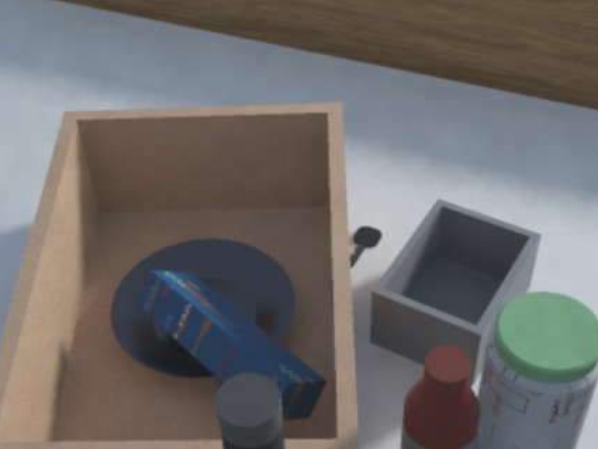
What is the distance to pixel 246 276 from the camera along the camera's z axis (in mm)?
881

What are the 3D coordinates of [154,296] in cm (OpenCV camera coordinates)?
(-12.3, 6.1, 80.3)

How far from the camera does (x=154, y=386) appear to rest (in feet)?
2.635

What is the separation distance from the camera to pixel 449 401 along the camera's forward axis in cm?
62.1

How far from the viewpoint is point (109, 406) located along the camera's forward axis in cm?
78.9

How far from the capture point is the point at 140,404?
79.0 cm

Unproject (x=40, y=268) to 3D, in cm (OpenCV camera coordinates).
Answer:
(-20.7, 3.5, 75.3)

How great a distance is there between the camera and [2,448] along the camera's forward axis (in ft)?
2.049

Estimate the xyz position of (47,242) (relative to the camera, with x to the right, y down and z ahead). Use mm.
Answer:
(-207, 15, 775)

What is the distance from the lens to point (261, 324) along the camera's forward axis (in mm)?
840

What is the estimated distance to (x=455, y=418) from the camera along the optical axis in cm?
62.6

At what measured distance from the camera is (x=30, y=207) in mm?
978
